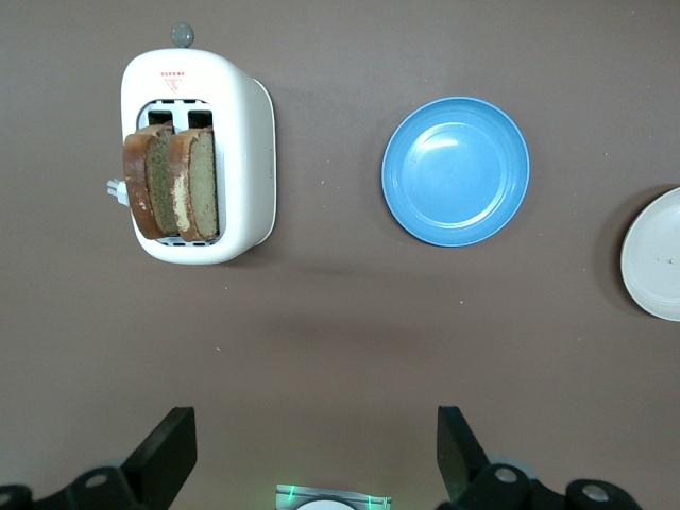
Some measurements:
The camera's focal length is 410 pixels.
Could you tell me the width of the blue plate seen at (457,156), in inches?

roughly 7.7 inches

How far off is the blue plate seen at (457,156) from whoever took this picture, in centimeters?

roughly 56.3 centimeters

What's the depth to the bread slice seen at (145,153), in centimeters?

roughly 36.2 centimeters

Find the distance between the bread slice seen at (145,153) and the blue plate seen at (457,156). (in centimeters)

roughly 39.1 centimeters

